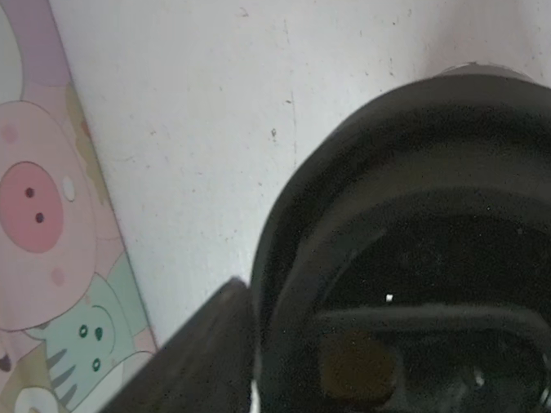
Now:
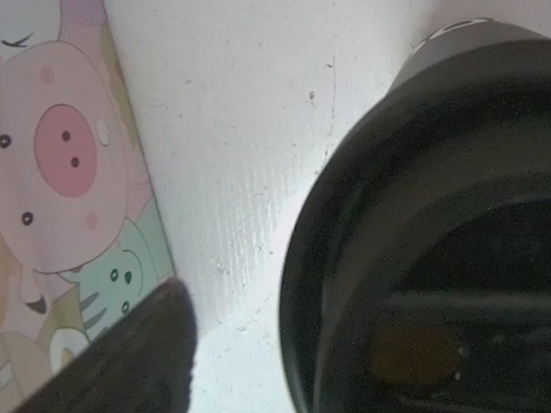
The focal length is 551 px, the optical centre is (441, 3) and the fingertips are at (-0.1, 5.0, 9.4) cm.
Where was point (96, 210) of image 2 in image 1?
[63, 265]
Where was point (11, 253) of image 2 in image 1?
out of view
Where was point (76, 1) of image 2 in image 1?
[39, 63]
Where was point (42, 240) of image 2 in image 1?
[6, 297]
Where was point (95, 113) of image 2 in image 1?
[60, 169]
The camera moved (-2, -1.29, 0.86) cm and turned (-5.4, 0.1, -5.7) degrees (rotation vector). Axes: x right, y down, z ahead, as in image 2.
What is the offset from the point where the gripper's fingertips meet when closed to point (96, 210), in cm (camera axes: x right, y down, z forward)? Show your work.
In image 1: (63, 265)
Lens distortion: small, but non-square pixels can throw off triangulation
Depth by eye ~ 18.8 cm
Right of the camera ~ -11.9 cm
Down from the camera ~ 6.7 cm
From the fingertips = (right, down, depth) - fingertips = (-11.9, 6.7, 18.8) - (-0.1, 5.0, 9.4) = (-11.8, 1.7, 9.4) cm
Between the fingers? no
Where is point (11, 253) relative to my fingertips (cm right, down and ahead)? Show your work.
In image 1: out of view, so can't triangulate
Depth by eye ~ 15.4 cm
Right of the camera ~ -12.2 cm
Down from the camera ~ 6.6 cm
From the fingertips = (right, down, depth) - fingertips = (-12.2, 6.6, 15.4) - (-0.1, 5.0, 9.4) = (-12.1, 1.6, 6.0) cm
Between the fingers? no
